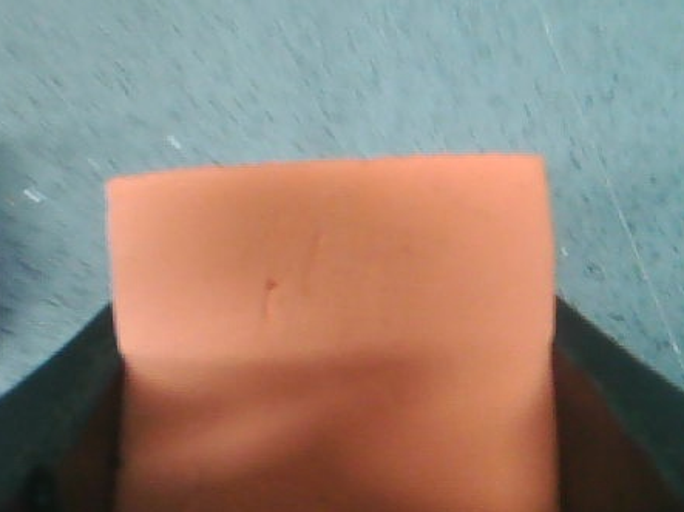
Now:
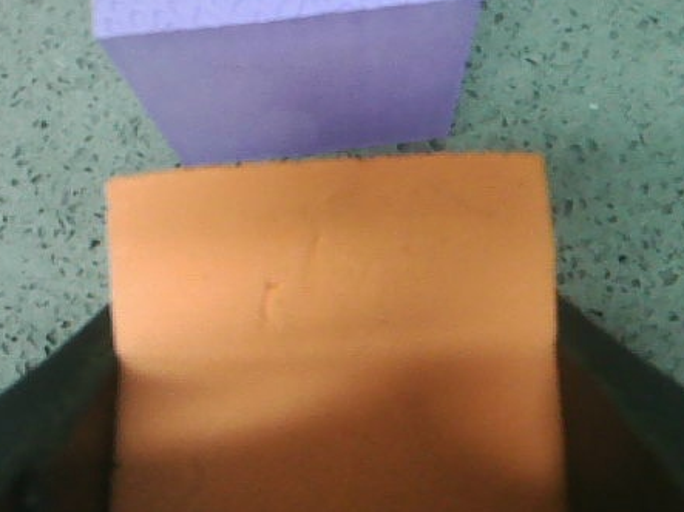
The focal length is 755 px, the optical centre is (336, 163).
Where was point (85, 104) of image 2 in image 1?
out of view
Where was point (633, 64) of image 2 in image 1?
hidden
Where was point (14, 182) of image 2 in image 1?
out of view
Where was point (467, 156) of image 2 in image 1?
moved
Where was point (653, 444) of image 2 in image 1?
on the gripper
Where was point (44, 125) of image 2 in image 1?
out of view
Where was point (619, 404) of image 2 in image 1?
on the gripper
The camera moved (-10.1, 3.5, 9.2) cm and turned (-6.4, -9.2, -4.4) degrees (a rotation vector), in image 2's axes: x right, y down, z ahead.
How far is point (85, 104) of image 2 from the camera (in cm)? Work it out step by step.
Match in image 1: out of view, so can't triangulate
Depth by eye ≈ 17.9 cm
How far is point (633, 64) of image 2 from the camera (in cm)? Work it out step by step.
Match in image 1: hidden, so can't triangulate
Depth by eye ≈ 17.4 cm
